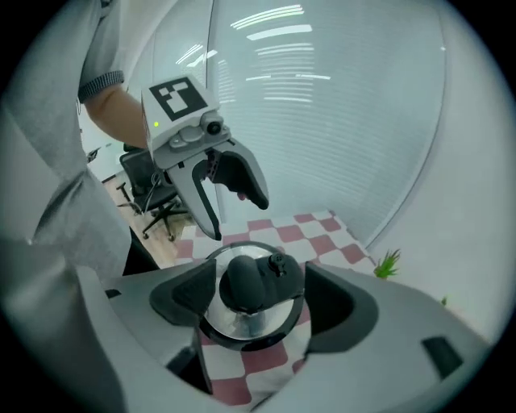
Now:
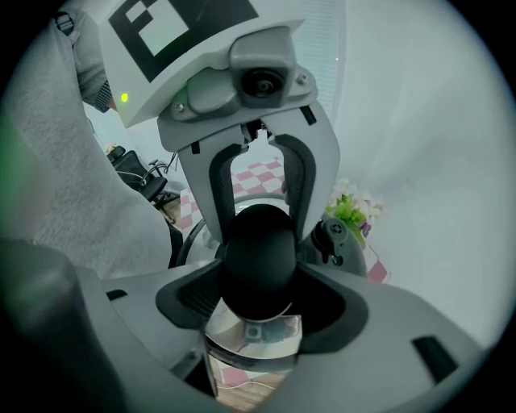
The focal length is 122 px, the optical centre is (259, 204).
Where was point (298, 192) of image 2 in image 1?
moved
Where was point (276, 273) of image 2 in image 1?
moved
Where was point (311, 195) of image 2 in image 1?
moved
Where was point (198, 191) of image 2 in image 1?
moved
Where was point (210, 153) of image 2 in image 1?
moved
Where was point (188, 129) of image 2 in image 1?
moved
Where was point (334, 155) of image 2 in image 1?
moved
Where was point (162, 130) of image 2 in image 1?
moved
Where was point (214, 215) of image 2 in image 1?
moved
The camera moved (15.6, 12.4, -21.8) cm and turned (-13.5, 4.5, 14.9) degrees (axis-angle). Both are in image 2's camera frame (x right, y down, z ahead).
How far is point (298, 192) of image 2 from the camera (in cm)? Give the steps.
In image 1: it moved, so can't triangulate
Estimated depth ≈ 11.0 cm
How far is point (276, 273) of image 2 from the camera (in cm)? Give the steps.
In image 1: it moved, so can't triangulate
Estimated depth ≈ 7.7 cm
